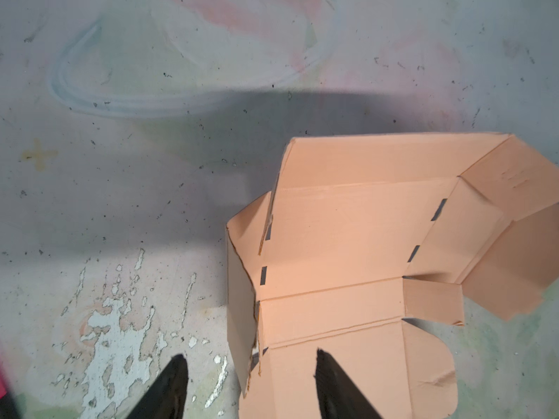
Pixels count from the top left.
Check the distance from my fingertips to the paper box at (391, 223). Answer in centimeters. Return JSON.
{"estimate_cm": 15.2}
